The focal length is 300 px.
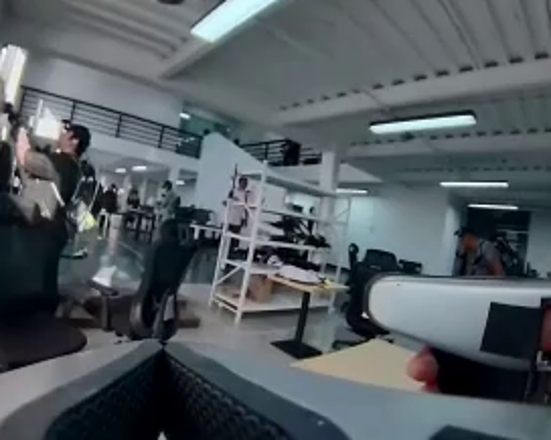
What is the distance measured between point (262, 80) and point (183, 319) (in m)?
2.813

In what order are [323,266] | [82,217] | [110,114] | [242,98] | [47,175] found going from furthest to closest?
[323,266] → [110,114] → [242,98] → [82,217] → [47,175]

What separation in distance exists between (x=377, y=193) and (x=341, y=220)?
3.723 ft

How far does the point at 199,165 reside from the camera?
492.0 centimetres

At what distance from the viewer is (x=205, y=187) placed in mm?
4904

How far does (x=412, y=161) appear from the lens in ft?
16.980

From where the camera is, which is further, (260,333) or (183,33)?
(260,333)

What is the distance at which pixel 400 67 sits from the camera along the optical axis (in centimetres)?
287.3

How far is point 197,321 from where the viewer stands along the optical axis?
10.343ft

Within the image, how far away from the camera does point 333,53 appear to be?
2766 mm

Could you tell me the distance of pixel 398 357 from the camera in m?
1.434

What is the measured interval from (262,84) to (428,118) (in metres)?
1.849

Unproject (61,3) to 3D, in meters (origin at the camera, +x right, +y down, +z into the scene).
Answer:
(-1.657, -1.885, 1.791)

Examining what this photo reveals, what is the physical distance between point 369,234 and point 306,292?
299.6cm

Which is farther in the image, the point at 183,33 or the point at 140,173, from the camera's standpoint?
the point at 140,173

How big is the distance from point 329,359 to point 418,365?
1.206 meters

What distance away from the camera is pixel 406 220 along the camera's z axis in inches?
216.16

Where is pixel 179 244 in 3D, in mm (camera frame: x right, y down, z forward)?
(-546, 149, 1734)

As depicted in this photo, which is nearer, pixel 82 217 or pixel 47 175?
pixel 47 175

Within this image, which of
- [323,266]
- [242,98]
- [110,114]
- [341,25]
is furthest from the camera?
[323,266]

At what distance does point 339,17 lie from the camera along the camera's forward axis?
2209 mm

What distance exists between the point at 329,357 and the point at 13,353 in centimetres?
133.7

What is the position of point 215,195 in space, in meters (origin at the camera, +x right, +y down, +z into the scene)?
(-0.923, -0.383, 4.836)
